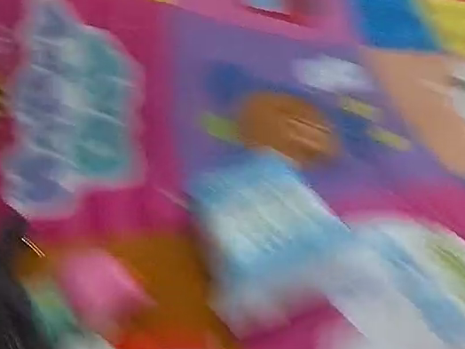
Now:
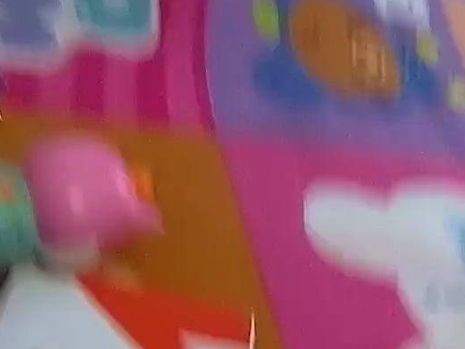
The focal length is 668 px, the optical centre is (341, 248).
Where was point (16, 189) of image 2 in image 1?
[57, 296]
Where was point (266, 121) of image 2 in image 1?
hidden
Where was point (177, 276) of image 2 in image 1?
[174, 328]
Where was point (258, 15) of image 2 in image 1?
[212, 127]
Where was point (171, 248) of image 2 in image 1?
[169, 311]
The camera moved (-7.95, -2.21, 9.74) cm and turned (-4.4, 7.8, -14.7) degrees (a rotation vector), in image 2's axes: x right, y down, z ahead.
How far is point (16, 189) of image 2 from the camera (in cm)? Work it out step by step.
Match in image 1: (57, 296)
Lens distortion: too large to triangulate
Estimated depth ≈ 18.9 cm
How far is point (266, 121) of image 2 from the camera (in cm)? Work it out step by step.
Match in image 1: hidden, so can't triangulate
Estimated depth ≈ 31.3 cm
